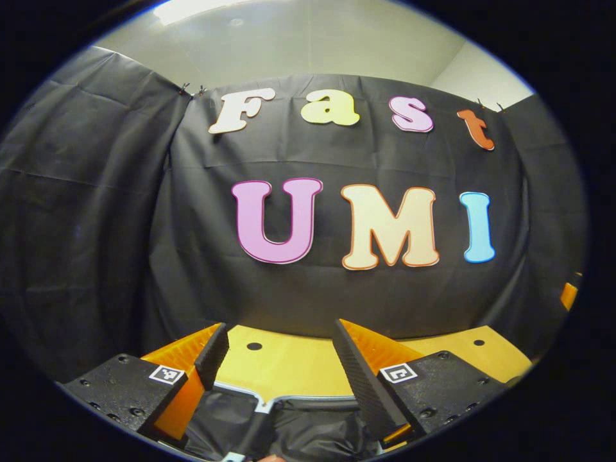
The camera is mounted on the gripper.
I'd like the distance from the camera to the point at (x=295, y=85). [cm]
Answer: 70.3
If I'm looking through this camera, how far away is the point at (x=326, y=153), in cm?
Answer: 66.7
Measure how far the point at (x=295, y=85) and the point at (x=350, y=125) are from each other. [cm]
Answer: 36.2
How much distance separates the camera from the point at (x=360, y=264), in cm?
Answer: 63.3
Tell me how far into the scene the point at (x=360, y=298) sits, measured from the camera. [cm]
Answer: 63.5
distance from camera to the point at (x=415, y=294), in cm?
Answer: 60.6
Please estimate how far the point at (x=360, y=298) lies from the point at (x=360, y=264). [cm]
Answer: 13.0
